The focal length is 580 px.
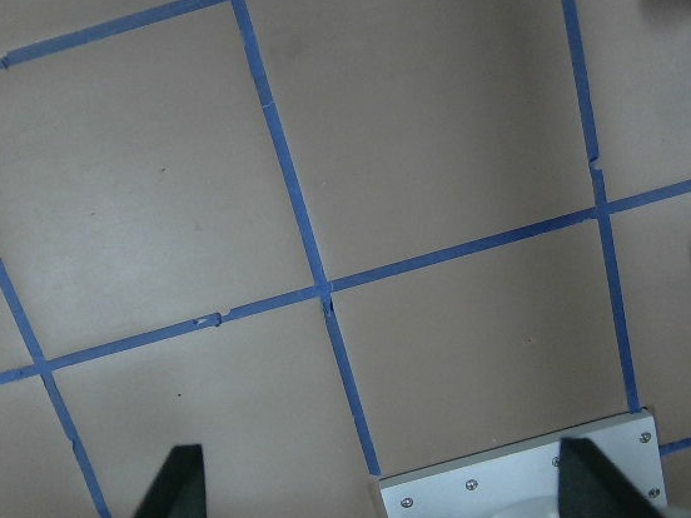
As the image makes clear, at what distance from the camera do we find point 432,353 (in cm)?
50.5

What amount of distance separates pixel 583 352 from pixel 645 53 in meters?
0.251

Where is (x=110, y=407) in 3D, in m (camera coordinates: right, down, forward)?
(-0.203, 0.128, 0.503)

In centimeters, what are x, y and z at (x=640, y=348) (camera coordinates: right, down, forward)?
(25.9, 7.9, 51.4)

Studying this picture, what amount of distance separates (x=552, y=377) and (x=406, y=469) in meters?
0.156

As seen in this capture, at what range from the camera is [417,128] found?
0.451 metres

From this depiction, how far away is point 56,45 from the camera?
420mm

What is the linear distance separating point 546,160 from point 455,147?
75mm

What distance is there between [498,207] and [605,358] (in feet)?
0.563

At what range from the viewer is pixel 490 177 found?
465 millimetres

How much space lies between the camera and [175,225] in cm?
46.2

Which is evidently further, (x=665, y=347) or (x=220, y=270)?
(x=665, y=347)

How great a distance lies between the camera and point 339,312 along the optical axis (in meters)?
0.490

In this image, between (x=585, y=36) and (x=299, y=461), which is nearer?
(x=585, y=36)

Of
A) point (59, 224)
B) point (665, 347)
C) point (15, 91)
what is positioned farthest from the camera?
point (665, 347)

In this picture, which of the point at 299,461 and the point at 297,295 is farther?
the point at 299,461

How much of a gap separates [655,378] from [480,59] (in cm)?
32.3

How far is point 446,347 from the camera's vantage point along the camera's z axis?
0.504 meters

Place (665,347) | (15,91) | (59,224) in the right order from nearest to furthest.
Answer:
1. (15,91)
2. (59,224)
3. (665,347)

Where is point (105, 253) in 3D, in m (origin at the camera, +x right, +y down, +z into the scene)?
(-0.193, -0.005, 0.465)

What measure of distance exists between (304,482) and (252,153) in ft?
0.985

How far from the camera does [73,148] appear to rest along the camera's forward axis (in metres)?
0.441

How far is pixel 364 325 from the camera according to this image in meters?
0.494
